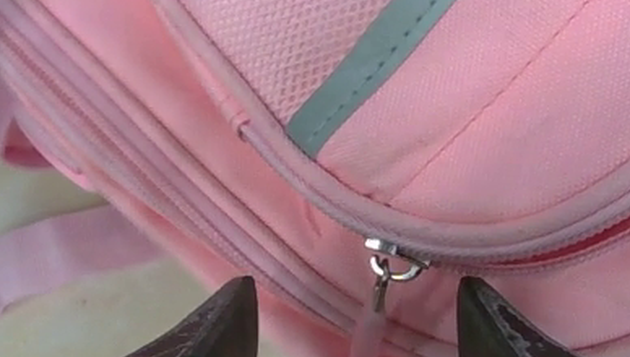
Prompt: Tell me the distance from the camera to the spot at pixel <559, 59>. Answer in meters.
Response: It's 0.13 meters away.

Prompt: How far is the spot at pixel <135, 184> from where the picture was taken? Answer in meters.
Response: Depth: 0.17 meters.

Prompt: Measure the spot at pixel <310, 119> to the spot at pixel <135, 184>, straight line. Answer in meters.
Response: Around 0.05 meters, point to point.

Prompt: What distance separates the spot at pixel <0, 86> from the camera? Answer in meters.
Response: About 0.22 meters.

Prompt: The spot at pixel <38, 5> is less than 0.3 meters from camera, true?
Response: Yep

